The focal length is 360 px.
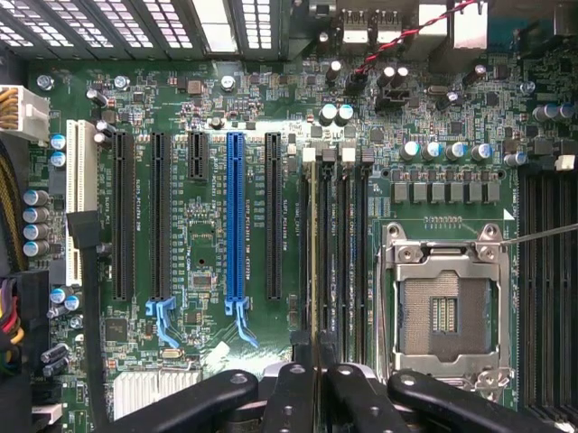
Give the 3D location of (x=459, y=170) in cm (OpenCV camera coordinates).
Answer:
(9.8, -2.9, 20.2)

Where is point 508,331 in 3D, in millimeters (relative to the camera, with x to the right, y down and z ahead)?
(126, 63, 201)

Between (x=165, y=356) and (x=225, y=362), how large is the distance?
0.033 metres

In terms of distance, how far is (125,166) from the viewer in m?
0.193

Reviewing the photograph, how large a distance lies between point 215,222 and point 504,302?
0.170 m

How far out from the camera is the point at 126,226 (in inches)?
7.66

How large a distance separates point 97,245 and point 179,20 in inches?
4.67

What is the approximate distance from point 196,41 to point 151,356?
171mm

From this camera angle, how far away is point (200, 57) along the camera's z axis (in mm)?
196

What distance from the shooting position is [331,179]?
7.77 inches

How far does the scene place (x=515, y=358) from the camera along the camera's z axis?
0.202 metres

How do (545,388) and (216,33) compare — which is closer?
(216,33)

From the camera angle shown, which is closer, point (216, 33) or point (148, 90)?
point (216, 33)

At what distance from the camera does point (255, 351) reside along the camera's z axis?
199mm

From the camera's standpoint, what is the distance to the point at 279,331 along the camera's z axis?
19.9 cm

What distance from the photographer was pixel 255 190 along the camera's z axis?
0.653ft

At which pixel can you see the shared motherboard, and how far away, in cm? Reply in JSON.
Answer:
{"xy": [209, 236], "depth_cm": 19.8}

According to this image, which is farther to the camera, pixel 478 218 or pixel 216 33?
pixel 478 218
